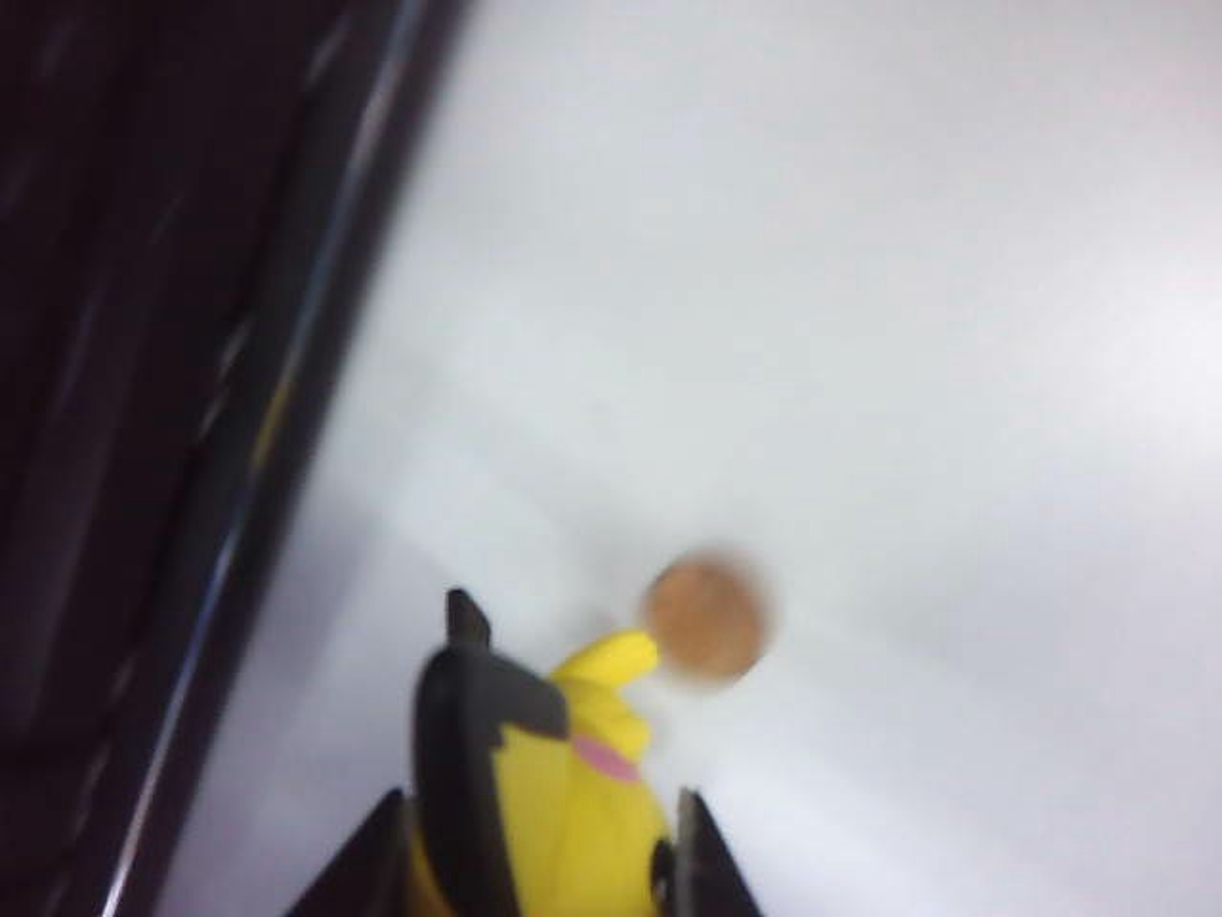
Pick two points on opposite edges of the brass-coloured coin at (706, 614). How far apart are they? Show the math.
True size ≈ 2.0 cm
Edge pixels: (675, 562), (742, 674)
Size in the image = √((742 - 675)² + (674 - 562)²) = 131 px
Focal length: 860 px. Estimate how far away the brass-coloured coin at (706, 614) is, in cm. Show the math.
Distance from the camera = focal length × true size / size in the image = 860 × 2.0 / 131 = 13.1 cm
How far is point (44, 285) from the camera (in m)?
0.120
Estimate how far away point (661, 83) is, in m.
0.135
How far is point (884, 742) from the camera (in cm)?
12.7
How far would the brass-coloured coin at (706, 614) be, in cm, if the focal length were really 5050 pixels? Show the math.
Distance from the camera = focal length × true size / size in the image = 5050 × 2.0 / 131 = 77.1 cm
